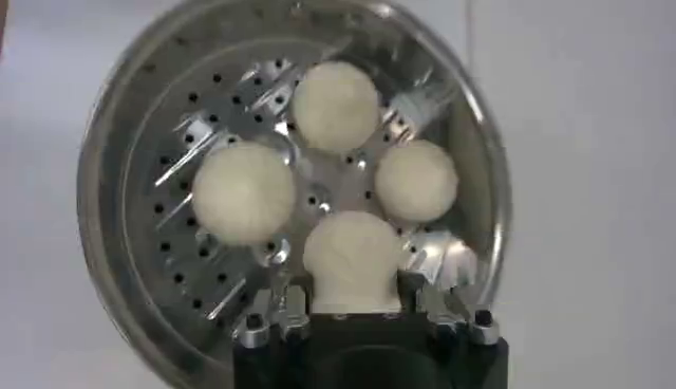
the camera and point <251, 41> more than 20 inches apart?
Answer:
no
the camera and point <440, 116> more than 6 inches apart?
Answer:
yes
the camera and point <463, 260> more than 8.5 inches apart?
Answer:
yes
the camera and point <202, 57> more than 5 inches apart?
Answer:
yes
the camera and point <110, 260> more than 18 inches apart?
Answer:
no
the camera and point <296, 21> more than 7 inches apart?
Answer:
yes
